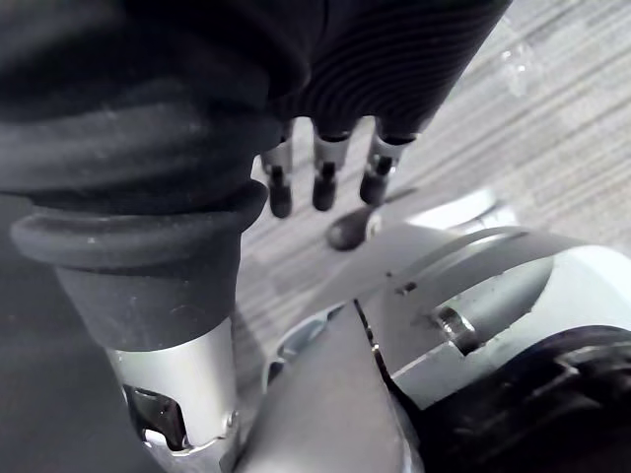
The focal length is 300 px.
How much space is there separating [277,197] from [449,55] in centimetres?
10.9

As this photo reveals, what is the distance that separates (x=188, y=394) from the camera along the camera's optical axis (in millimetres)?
63

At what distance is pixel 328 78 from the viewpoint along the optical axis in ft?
0.25

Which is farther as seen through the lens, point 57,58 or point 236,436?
point 236,436

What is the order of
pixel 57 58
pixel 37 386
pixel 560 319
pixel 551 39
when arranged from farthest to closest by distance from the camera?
pixel 551 39, pixel 37 386, pixel 560 319, pixel 57 58

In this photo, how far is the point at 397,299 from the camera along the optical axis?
0.348 feet

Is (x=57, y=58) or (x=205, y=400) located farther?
(x=205, y=400)

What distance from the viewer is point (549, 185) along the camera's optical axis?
46.2 cm

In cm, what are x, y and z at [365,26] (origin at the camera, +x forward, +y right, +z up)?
(6.2, 1.2, 4.6)

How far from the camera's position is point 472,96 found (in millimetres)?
481

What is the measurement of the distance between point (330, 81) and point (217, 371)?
0.08m

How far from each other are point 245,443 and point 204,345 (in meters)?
0.04

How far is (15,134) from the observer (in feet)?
0.13

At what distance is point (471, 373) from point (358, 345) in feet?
0.11

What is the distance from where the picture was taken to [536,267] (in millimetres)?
87

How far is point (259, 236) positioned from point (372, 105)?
20.11 inches

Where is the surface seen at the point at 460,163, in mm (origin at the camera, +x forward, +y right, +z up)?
(492, 252, 138)

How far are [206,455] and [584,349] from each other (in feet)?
0.34

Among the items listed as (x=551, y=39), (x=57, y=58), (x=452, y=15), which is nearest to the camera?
(x=57, y=58)

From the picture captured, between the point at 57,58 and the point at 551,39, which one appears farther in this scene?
the point at 551,39

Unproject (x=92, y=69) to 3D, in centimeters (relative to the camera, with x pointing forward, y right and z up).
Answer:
(3.6, -2.6, 2.1)

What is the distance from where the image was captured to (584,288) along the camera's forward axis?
85 millimetres

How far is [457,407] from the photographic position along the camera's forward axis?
3.38 inches
